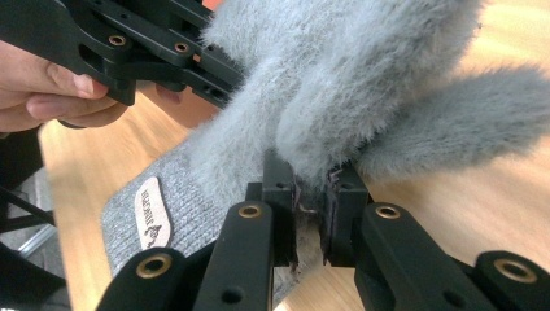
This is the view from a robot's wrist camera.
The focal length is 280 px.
The 3D distance between the spot at column 487, row 53 and the spot at column 140, row 108 comes to 38.0 cm.
In camera coordinates, the spot at column 371, row 209 has a depth of 7.4 cm.
The photo places the spot at column 367, row 80 at a depth of 7.9 cm.
The range from the camera to the spot at column 487, row 53 is 23.0 cm.
The z-distance from the camera to the spot at column 125, row 182 is 30.6 cm.
The z-distance from the camera to the spot at column 289, row 27 is 9.1 cm.
